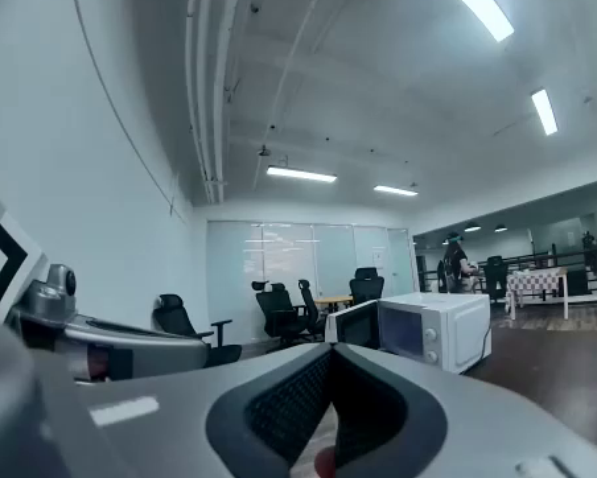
the spot at <484, 153> rearward offset from the spot at <219, 160>: 0.6 m
true distance the spot at <494, 202> to the spot at <320, 64>: 4.4 m
straight-line distance the spot at <484, 153> to the spot at <445, 194>: 1.4 m
sensor-to-spot at <494, 202> distance: 3.1 m
far object the spot at <445, 194> vs the spot at <320, 64>: the spot at <445, 194>
closest to lens, the spot at <189, 103> or the spot at <443, 110>: the spot at <189, 103>
distance the spot at <219, 160> to the spot at <443, 110>: 3.7 m
